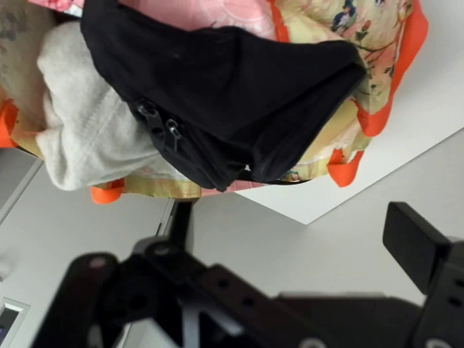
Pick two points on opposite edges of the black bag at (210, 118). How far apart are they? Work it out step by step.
Physical size ≈ 12.1 cm
Edge pixels: (198, 185), (227, 26)
Apparent size = √((227 - 198)² + (185 - 26)²) = 162 px
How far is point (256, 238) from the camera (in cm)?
127.8
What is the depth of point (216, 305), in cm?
8.4
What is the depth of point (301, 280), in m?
0.94
